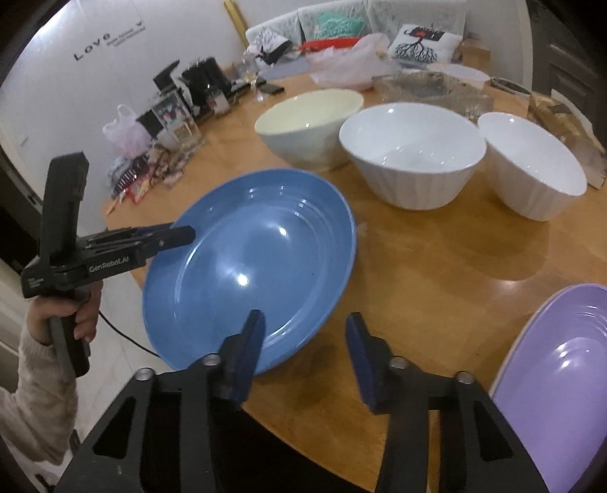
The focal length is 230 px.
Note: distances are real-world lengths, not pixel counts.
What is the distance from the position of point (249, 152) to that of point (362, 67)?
0.821ft

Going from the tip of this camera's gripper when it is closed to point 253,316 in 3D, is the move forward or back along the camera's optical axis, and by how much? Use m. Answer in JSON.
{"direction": "back", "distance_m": 0.020}

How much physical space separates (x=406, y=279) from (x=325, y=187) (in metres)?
0.096

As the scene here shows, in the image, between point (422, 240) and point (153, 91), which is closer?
point (422, 240)

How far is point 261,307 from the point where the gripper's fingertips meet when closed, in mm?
53

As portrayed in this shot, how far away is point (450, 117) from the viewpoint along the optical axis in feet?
0.488

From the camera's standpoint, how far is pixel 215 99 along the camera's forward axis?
0.474m

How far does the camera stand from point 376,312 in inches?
5.69

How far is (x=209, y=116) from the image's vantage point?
0.556m

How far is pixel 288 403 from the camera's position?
0.128 m

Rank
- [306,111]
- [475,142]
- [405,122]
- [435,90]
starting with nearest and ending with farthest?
[475,142]
[405,122]
[306,111]
[435,90]

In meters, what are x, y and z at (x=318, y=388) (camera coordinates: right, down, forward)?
(0.009, 0.081, 0.129)

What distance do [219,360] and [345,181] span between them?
19.7 cm

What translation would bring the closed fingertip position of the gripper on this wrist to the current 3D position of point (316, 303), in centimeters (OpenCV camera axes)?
(0.8, -0.6, 2.6)

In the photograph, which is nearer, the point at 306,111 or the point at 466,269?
the point at 466,269

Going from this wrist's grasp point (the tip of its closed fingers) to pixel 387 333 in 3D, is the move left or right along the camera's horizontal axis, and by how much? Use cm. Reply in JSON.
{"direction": "right", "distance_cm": 5.2}

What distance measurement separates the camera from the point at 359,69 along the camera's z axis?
296mm

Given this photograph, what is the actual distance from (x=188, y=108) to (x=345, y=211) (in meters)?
0.685

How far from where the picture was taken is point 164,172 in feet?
1.274

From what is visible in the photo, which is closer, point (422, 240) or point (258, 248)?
point (422, 240)

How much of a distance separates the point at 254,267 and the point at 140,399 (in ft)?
0.486

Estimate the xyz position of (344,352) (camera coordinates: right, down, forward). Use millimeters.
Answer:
(26, 60, 137)

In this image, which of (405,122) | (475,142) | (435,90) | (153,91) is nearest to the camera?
(475,142)

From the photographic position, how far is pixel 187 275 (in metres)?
0.211

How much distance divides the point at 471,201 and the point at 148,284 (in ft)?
1.007

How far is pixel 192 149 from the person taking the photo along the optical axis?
1.365 feet

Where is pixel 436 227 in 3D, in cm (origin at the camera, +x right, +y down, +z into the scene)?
(10.6, -2.5, 16.3)
